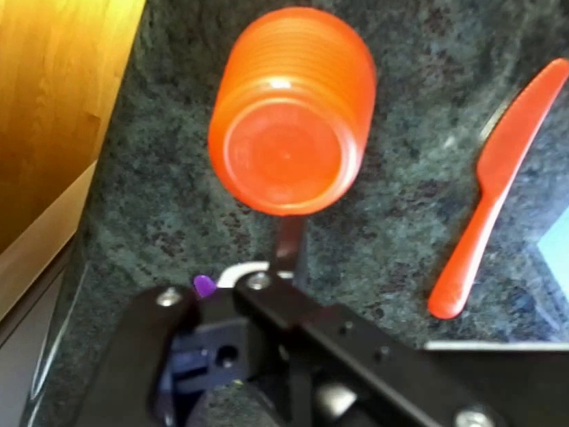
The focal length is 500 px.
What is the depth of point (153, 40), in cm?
24.8
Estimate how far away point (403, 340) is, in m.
0.345
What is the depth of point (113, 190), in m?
0.290
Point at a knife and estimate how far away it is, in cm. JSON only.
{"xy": [495, 174], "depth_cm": 27.9}
